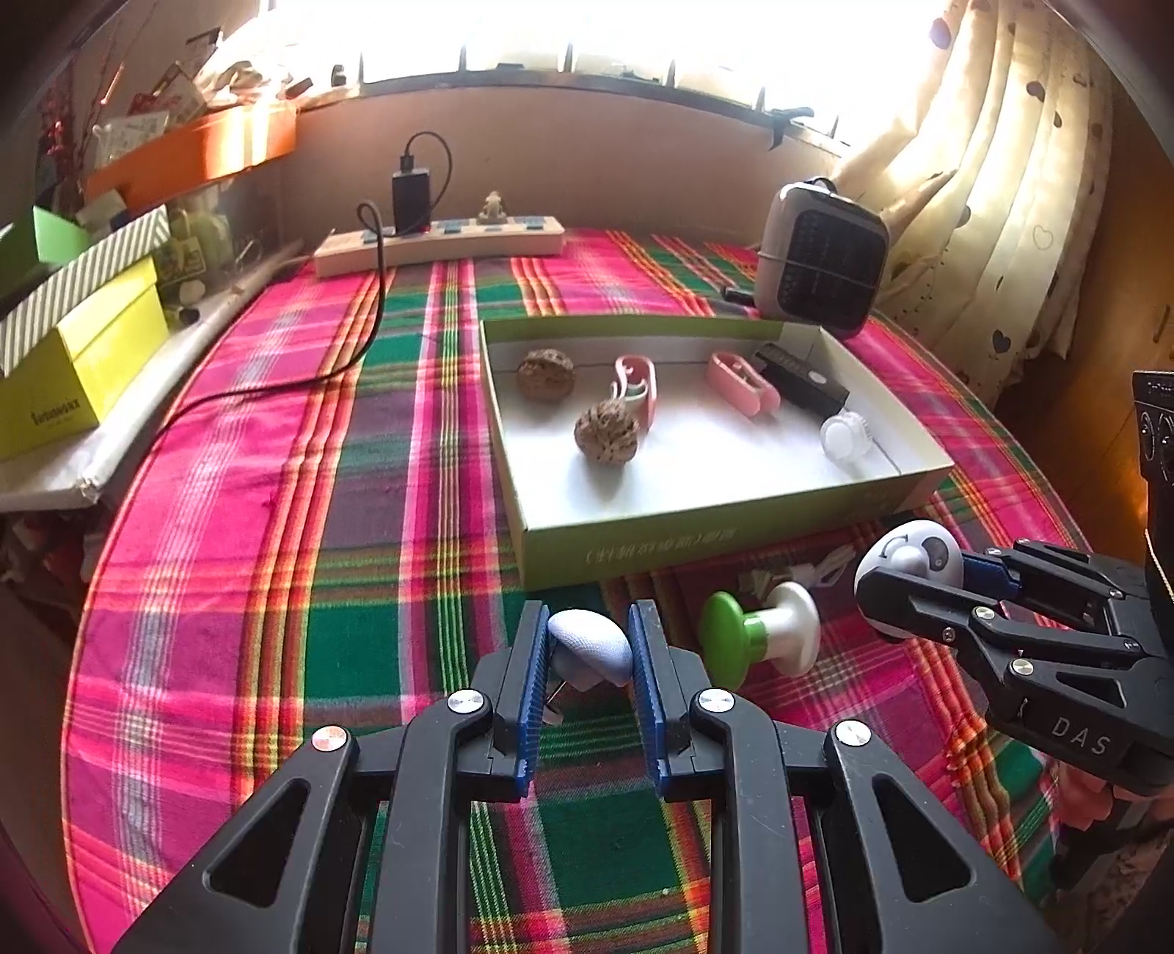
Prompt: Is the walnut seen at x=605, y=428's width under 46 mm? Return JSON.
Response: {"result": true}

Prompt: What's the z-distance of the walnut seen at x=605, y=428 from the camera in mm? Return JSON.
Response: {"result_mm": 187}

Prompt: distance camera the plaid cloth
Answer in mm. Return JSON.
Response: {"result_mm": 157}

